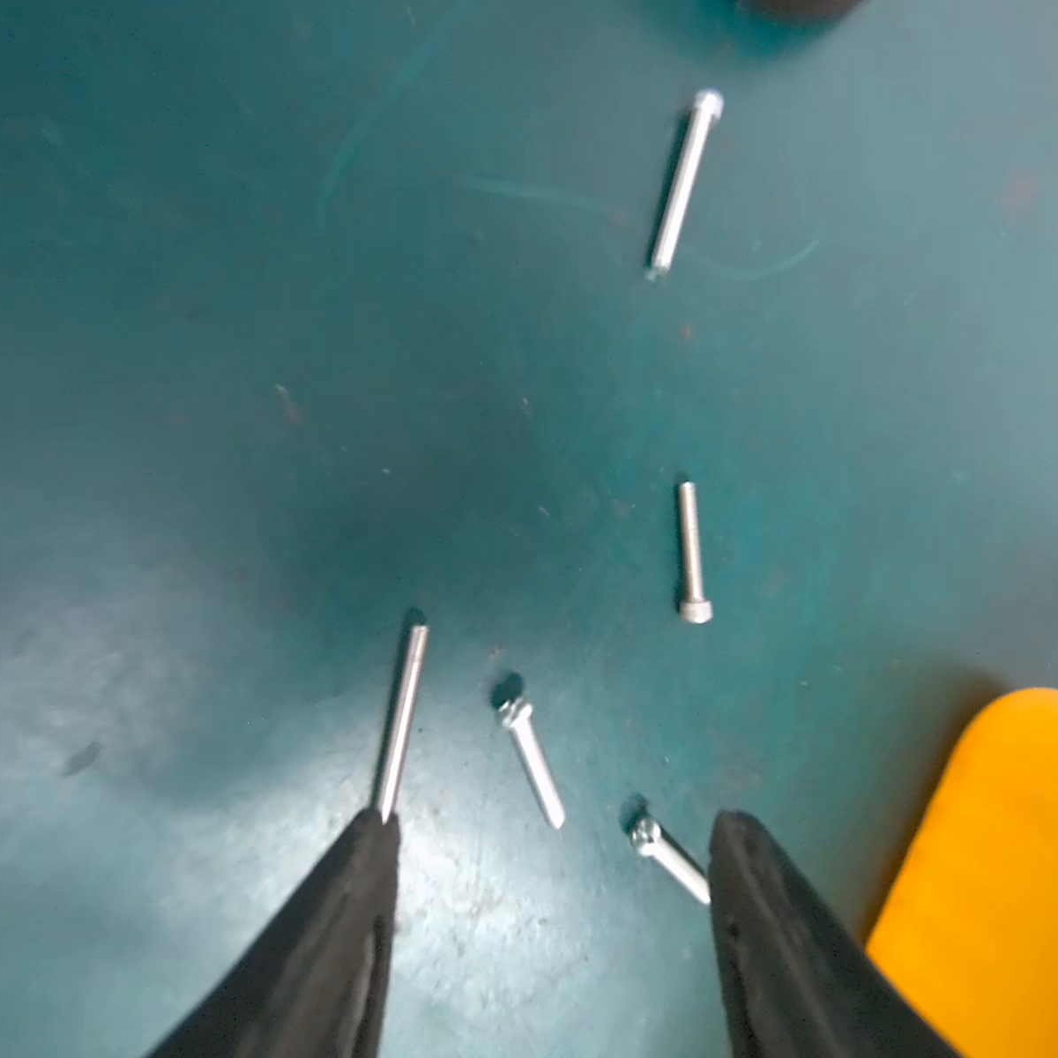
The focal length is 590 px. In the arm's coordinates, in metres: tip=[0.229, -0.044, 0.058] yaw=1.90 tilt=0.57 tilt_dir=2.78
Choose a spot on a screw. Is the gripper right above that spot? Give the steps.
Screw: pixel (515, 714)
Going straight down, the gripper lands at: (479, 733)
Offset right in the image ≈ 0.008 m
Offset up in the image ≈ 0.004 m
Image right, in the arm's axes = (cos(yaw), sin(yaw)) = (cos(1.90), sin(1.90)) = (-0.323, 0.946)
Image up, in the arm's axes = (-sin(yaw), cos(yaw)) = (-0.946, -0.323)
Move = offset right × image right + offset up × image up = 0.008 × (-0.323, 0.946) + 0.004 × (-0.946, -0.323) = (-0.006, 0.006) m
Target = tip + move = (0.229, -0.044) + (-0.006, 0.006) = (0.223, -0.038) m
Length of the move = √((-0.006)² + 0.006²) = 0.008 m
Lined up (within 0.02 m)? 0.008 < 0.02, so yes
